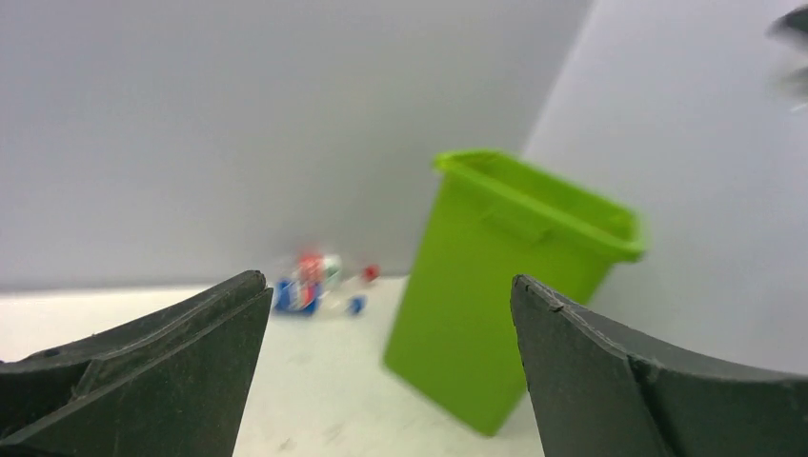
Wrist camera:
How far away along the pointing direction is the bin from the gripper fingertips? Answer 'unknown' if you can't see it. 22.4 centimeters
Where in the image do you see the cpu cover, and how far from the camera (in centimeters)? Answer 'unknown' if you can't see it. unknown
